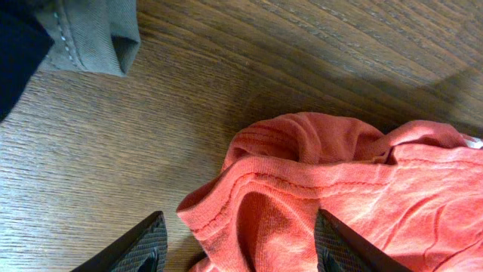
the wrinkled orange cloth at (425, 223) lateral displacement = 11.9 cm to the right
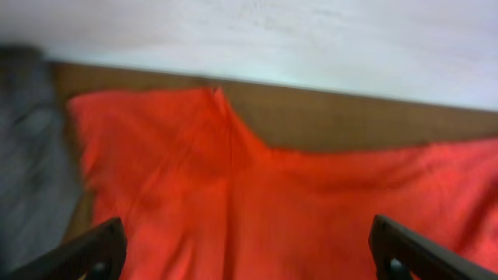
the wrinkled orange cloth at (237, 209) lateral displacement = 1.4 cm to the left
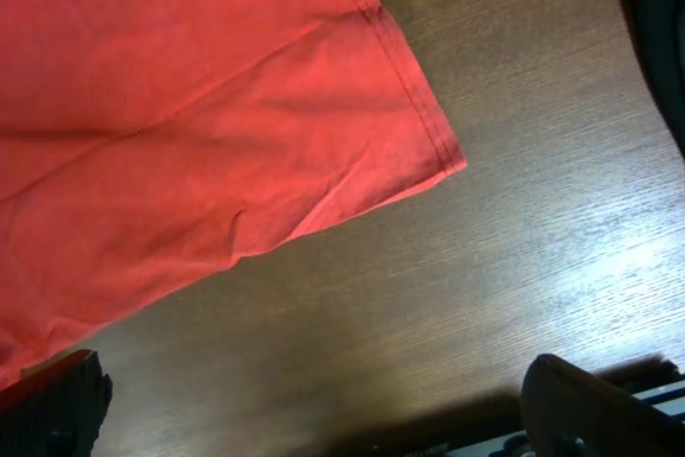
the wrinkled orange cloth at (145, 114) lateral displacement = 12.3 cm to the left
